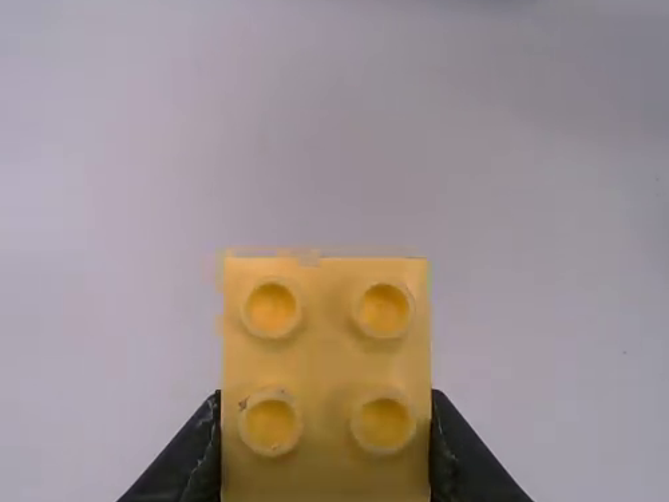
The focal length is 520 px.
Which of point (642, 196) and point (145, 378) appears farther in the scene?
point (642, 196)

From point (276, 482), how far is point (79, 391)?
0.190 metres

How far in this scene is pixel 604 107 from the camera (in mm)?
291

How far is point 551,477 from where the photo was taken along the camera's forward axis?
0.225 meters

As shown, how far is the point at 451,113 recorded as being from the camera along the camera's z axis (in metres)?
0.289

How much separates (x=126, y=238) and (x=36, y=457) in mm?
106

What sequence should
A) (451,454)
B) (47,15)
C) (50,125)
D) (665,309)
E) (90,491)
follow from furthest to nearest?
1. (47,15)
2. (50,125)
3. (665,309)
4. (90,491)
5. (451,454)

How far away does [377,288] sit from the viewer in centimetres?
8.1

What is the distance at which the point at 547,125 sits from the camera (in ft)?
0.941

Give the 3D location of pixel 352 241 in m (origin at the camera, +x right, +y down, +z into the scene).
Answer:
(0.009, -0.005, 0.262)

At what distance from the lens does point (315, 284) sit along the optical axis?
3.16 inches

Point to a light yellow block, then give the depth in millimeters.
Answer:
(327, 371), 79 millimeters

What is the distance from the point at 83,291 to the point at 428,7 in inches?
10.05

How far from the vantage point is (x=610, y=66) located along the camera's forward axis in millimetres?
301

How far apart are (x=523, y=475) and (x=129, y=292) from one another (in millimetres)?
196

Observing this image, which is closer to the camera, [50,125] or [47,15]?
[50,125]

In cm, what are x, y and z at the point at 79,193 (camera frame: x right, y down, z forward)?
(-13.5, -3.0, 26.9)

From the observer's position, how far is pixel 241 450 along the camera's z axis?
0.080m
